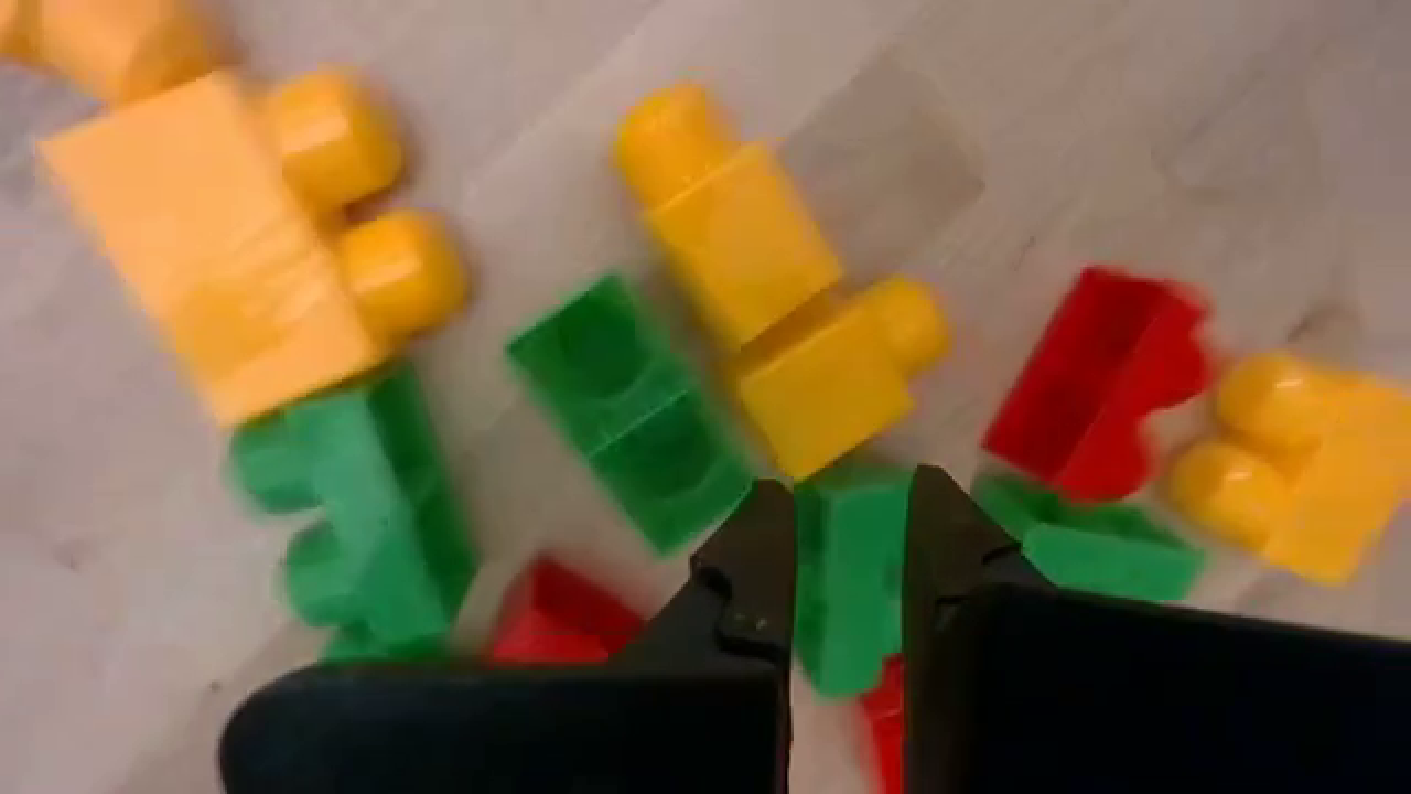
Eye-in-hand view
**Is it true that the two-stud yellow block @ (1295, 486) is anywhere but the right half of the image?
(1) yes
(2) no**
(2) no

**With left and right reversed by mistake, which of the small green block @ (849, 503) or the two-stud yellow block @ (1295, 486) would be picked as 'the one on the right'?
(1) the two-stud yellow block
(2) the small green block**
(2) the small green block

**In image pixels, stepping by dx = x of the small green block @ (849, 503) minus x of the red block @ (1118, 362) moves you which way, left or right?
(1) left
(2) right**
(1) left

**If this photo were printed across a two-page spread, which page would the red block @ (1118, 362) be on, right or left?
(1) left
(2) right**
(2) right

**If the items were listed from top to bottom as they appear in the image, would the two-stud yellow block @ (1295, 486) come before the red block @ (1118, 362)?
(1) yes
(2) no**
(2) no

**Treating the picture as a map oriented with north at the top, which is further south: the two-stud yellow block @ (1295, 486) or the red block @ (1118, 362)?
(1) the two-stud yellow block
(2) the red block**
(1) the two-stud yellow block

